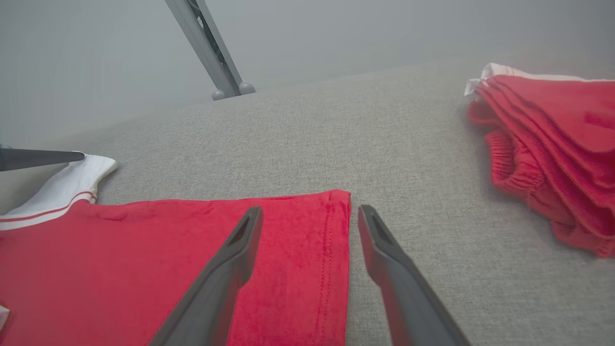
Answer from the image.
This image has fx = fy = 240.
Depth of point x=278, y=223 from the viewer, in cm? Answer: It's 17.7 cm away.
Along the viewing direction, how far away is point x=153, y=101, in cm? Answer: Depth: 67.2 cm.
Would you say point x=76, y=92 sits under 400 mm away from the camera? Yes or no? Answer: No.
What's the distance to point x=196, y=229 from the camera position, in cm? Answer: Roughly 19.1 cm.
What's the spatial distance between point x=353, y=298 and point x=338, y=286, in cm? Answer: The distance is about 1.1 cm.
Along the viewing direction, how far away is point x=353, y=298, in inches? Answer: Point x=353, y=298 sits about 5.5 in away.
